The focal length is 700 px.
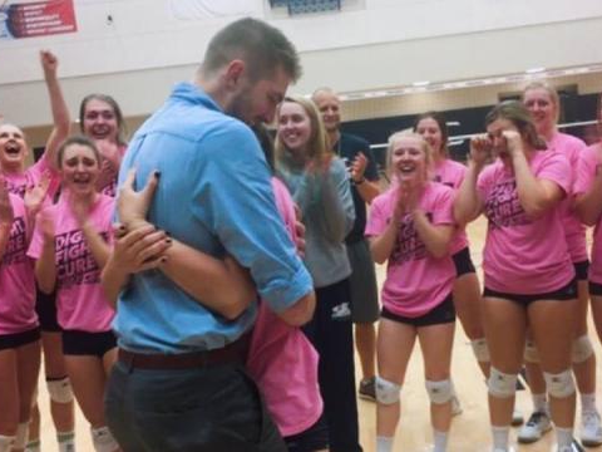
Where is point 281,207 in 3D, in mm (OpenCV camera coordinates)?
(-54, -51, 1935)

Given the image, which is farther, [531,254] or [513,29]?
[513,29]

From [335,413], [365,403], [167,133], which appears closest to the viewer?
[167,133]

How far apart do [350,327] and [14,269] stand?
61.6 inches

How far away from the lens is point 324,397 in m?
3.08

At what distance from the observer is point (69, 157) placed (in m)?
3.09

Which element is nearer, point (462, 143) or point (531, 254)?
point (531, 254)

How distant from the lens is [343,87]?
11.2m

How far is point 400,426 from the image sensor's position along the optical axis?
13.6ft

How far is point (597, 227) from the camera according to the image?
3085 millimetres

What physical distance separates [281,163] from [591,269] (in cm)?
147

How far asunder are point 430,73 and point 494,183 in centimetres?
813

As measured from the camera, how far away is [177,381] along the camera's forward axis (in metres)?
1.64

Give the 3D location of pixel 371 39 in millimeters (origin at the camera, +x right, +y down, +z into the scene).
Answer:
(1129, -2964, 11038)

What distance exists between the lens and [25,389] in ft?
11.0

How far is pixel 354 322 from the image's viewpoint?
176 inches

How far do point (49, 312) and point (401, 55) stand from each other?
28.6 ft

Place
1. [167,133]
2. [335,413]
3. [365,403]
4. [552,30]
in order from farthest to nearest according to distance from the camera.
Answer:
[552,30]
[365,403]
[335,413]
[167,133]

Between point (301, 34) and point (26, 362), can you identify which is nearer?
point (26, 362)

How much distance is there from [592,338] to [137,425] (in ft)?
14.9

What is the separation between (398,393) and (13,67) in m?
9.69

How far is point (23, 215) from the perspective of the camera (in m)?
3.30

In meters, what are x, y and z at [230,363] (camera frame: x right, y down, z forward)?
(-0.17, 0.33, 1.70)
